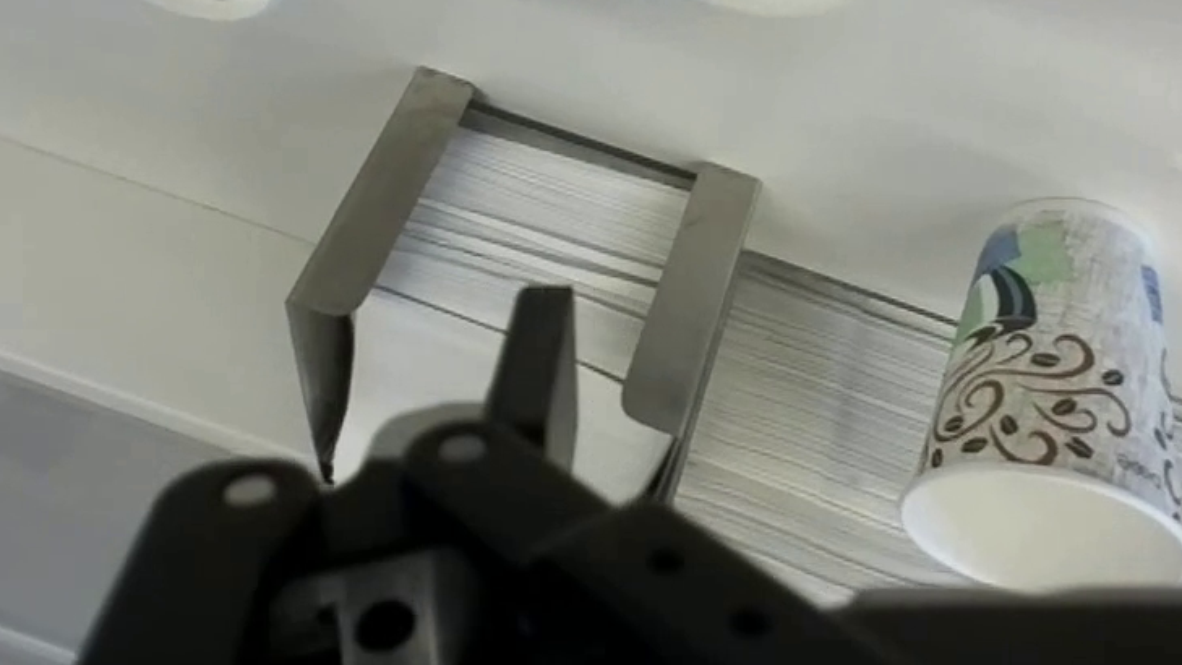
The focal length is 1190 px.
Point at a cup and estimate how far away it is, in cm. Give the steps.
Location: (1041, 503)
Edge pixels: (938, 400), (1170, 389)
Apparent span = sqrt((1170 - 938)**2 + (400 - 389)**2) = 232 px
True span ~ 6.9 cm
Depth = focal length * true span / apparent span = 1190 * 6.9 / 232 = 35.4 cm
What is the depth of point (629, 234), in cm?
44.7
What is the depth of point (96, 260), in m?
0.572
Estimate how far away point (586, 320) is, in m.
0.426
